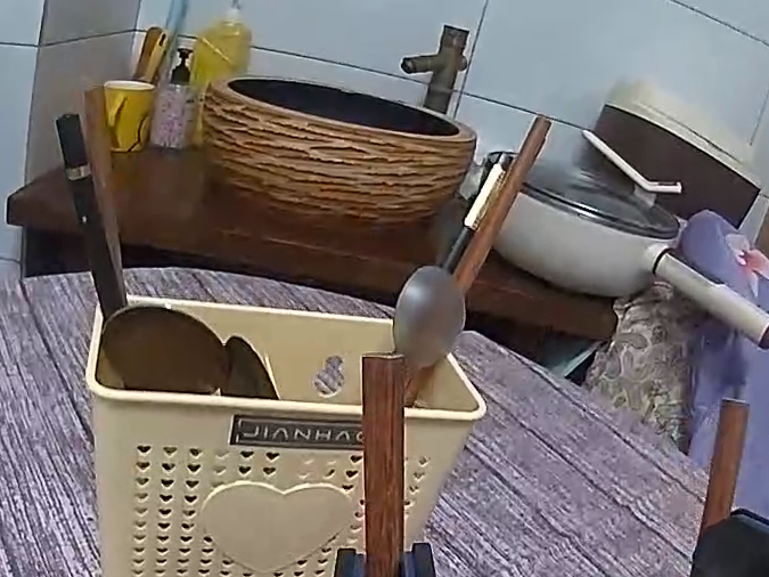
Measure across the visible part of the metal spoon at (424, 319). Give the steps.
Real span ≈ 2.8 cm
Edge pixels: (397, 303), (456, 339)
Apparent span = √((456 − 397)² + (339 − 303)²) = 69 px
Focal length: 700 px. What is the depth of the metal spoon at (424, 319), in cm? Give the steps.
Depth = focal length × real span ÷ apparent span = 700 × 2.8 ÷ 69 = 28.4 cm
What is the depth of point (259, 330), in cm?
28.1
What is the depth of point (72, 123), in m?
0.213
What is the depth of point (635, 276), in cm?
83.1
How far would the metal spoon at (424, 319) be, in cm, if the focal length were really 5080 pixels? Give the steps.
Depth = focal length × real span ÷ apparent span = 5080 × 2.8 ÷ 69 = 206.1 cm
